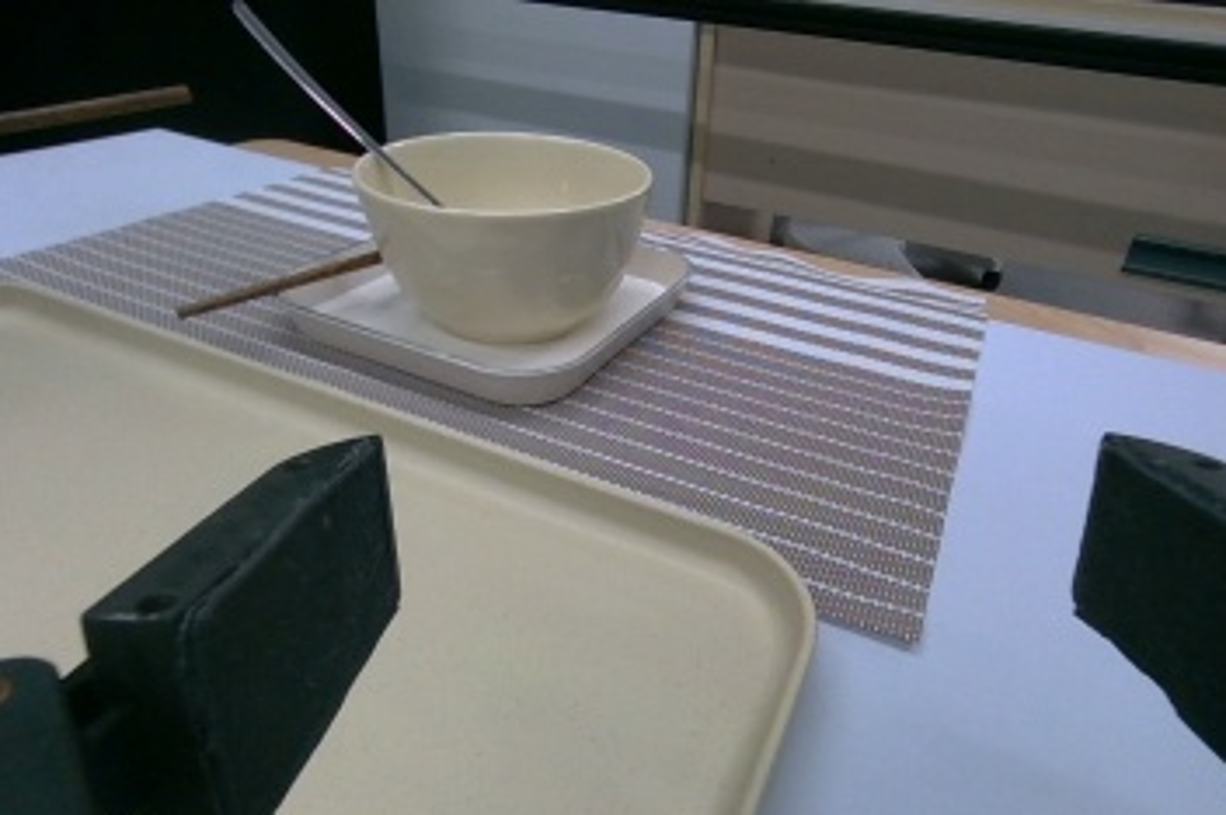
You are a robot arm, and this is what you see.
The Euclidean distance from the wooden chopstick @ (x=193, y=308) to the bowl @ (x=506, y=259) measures 15.2 cm.
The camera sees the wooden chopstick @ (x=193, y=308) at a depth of 32.2 cm.
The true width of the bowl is 9.8 cm.
